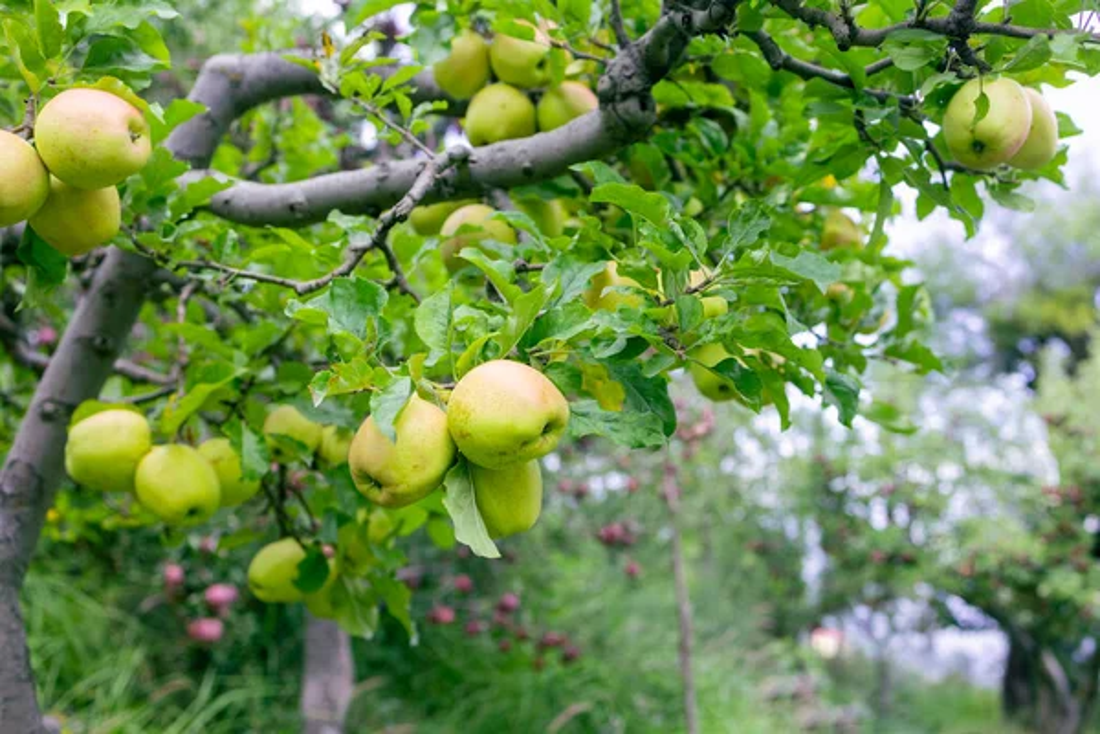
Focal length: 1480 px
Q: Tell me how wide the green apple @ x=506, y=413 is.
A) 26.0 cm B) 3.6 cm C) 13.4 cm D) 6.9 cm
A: D
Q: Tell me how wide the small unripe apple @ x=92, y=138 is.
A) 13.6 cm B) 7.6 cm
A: B
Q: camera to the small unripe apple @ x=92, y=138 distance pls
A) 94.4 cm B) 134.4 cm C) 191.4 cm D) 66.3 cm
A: A
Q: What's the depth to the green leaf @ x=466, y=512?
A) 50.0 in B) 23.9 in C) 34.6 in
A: C
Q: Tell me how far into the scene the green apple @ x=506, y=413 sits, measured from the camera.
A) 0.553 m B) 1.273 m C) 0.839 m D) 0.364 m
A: C
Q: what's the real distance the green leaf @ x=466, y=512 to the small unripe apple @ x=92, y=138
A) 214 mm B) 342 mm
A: B
